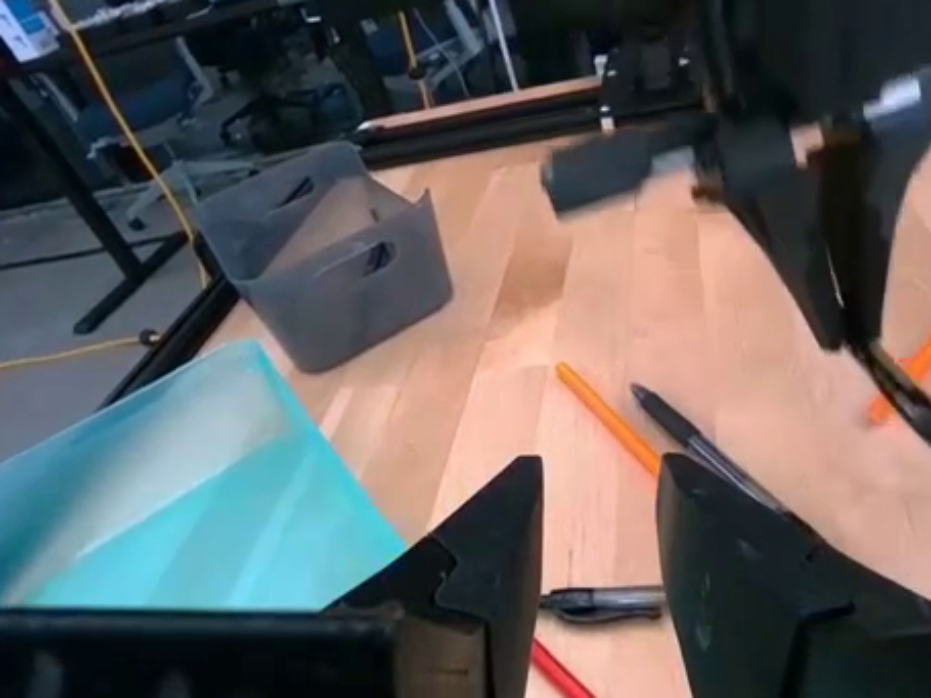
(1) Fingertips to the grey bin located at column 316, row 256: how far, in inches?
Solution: 13.6 inches
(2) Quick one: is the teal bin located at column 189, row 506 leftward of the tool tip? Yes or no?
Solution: yes
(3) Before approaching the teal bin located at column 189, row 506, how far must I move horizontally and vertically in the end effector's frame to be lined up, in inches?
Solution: left 8.5 inches; down 5.8 inches
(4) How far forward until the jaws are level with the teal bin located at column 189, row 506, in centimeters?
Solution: 23.5 centimeters
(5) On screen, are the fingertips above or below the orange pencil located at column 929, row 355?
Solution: below
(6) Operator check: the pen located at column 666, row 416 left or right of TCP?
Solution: right
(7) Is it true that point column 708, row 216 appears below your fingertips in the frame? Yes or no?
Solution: no
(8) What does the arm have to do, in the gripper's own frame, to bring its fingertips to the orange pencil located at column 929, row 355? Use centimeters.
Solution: right 18.3 centimeters; down 4.8 centimeters; forward 21.7 centimeters
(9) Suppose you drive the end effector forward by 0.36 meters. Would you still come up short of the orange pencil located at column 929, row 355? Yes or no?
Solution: no
